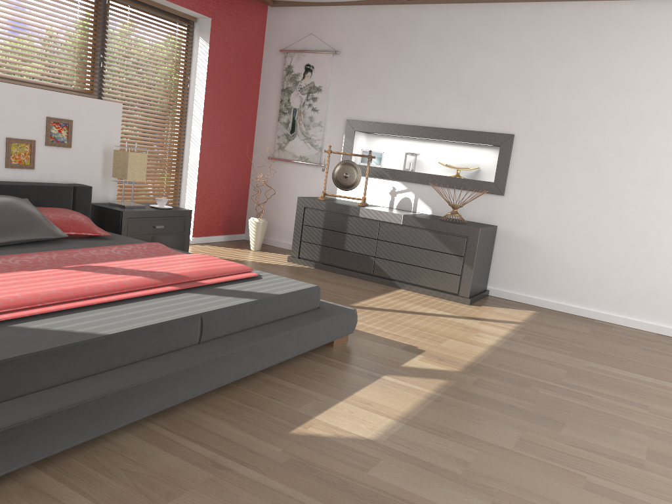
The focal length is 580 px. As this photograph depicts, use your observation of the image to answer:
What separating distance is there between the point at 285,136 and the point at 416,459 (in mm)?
4429

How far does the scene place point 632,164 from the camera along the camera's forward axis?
14.4ft

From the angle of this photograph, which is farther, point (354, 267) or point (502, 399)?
point (354, 267)

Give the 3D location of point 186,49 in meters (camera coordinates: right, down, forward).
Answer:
(-1.40, -1.89, 5.42)

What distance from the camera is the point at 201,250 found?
5386 mm

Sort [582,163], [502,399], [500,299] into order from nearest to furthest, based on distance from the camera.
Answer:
[502,399] → [582,163] → [500,299]

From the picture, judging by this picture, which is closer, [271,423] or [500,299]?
[271,423]

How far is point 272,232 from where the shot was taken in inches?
242

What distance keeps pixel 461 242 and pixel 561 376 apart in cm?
163

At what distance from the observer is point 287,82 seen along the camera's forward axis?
589 cm

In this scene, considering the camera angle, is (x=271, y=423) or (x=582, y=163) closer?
(x=271, y=423)

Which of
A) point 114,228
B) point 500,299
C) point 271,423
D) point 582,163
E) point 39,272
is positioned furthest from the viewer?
point 500,299

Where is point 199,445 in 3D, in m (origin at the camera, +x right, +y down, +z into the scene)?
(-0.45, 0.64, 1.93)

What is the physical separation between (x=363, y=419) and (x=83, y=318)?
112 cm

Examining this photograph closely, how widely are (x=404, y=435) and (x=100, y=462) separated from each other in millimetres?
1066

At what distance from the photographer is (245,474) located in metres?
1.80

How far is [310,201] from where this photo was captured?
17.1 ft

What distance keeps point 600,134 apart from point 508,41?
108 centimetres

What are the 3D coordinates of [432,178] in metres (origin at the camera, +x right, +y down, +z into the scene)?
(0.86, -0.66, 5.19)

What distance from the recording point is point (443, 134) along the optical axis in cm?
511

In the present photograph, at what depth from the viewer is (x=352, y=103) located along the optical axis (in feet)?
18.2

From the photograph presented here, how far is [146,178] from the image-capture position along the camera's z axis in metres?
5.25

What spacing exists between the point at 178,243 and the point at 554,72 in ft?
11.0
